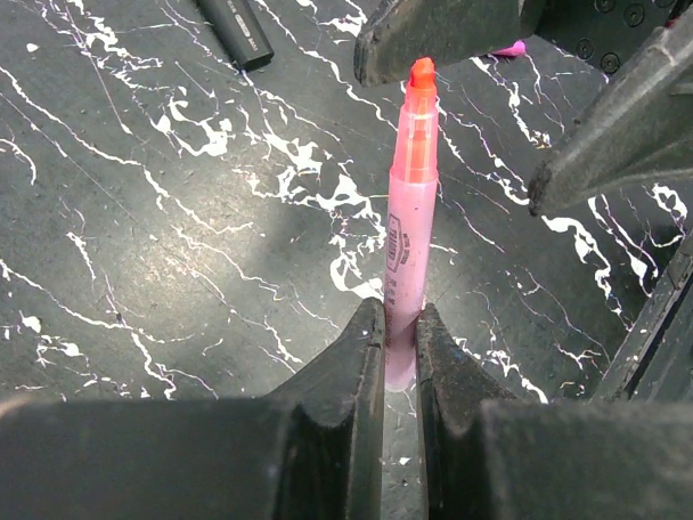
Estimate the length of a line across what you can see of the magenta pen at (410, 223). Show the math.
Actual span: about 1.0 cm
Opposite edges: (388, 222), (432, 225)
Apparent span = sqrt((432 - 388)^2 + (225 - 222)^2) = 44 px
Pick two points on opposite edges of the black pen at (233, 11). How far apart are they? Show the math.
Actual span: about 2.6 cm
Opposite edges: (212, 25), (248, 3)
Apparent span = sqrt((248 - 212)^2 + (25 - 3)^2) = 42 px
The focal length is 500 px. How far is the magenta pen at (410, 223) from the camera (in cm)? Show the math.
Depth = focal length * actual span / apparent span = 500 * 1.0 / 44 = 11.4 cm
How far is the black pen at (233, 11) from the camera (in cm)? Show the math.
Depth = focal length * actual span / apparent span = 500 * 2.6 / 42 = 31.0 cm
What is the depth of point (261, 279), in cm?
29.1
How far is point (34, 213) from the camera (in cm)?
25.0
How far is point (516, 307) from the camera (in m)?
0.360
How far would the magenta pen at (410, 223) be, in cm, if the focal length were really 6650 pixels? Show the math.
Depth = focal length * actual span / apparent span = 6650 * 1.0 / 44 = 151.1 cm
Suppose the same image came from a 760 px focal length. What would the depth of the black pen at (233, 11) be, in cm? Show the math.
Depth = focal length * actual span / apparent span = 760 * 2.6 / 42 = 47.0 cm
